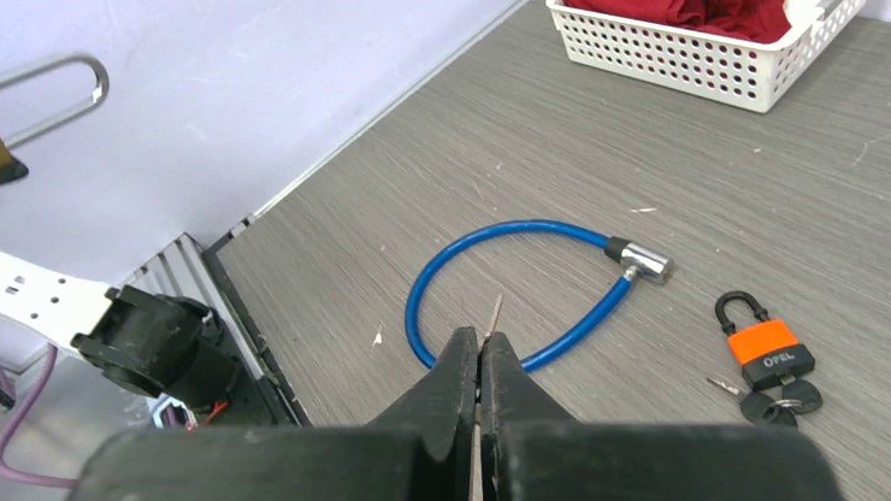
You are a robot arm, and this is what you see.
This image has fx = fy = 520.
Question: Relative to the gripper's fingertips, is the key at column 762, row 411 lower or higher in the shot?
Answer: lower

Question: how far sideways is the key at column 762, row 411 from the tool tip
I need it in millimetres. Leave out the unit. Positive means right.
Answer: 195

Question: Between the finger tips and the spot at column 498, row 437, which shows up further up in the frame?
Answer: the finger tips

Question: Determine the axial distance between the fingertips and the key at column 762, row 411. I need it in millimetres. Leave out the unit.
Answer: 79

